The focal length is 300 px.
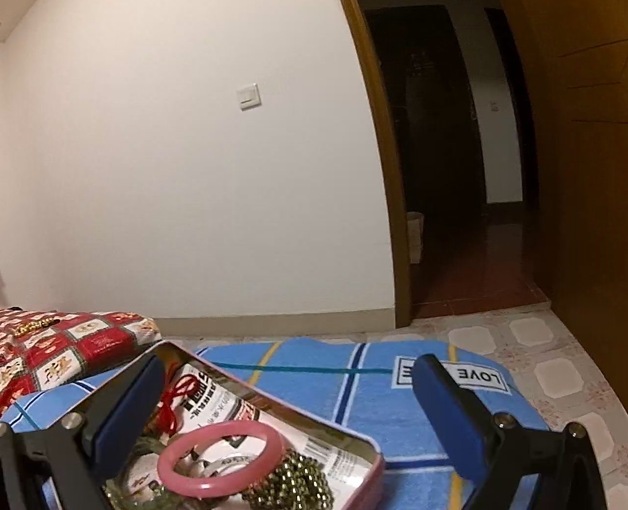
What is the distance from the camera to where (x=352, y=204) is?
1126 millimetres

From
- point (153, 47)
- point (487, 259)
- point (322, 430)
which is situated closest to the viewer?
point (322, 430)

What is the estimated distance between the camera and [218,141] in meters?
1.100

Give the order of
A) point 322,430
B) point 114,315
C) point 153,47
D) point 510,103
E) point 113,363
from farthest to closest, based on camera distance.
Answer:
1. point 510,103
2. point 153,47
3. point 114,315
4. point 113,363
5. point 322,430

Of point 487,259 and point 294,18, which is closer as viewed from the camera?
point 294,18

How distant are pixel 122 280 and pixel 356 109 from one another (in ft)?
4.740

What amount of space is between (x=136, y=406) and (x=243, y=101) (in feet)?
3.842

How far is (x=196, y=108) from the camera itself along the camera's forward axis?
105.7 centimetres

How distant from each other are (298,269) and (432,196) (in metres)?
1.802

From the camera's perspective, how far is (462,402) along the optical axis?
73 mm

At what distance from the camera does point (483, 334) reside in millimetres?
1076

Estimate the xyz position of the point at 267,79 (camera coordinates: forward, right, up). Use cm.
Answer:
(99.0, -15.7, 66.3)

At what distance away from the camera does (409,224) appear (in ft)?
5.665

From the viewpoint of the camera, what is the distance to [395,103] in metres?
2.291

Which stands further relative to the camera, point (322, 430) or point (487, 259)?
point (487, 259)

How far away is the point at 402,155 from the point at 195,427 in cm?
260.6

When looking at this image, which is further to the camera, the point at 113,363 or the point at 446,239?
the point at 446,239

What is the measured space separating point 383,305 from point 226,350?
3.511 feet

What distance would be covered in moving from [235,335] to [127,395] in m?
1.445

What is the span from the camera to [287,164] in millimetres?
1103

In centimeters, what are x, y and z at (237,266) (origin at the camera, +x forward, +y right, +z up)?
(128.7, -33.1, -4.9)

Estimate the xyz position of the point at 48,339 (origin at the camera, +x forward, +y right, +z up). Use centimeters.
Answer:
(36.4, -46.6, -14.5)

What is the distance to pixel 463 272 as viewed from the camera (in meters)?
1.620
